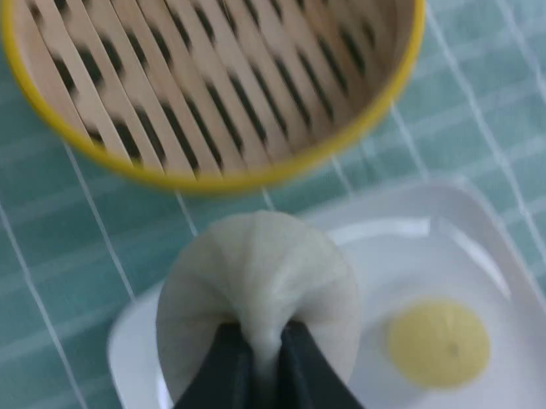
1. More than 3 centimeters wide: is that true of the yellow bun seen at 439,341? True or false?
True.
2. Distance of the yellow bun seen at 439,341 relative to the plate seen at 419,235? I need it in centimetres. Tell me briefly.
Roughly 6.9 centimeters.
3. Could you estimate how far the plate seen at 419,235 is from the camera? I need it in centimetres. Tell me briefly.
It's 35.2 centimeters away.
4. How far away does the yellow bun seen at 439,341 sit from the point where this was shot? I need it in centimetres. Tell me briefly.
It's 30.9 centimeters away.
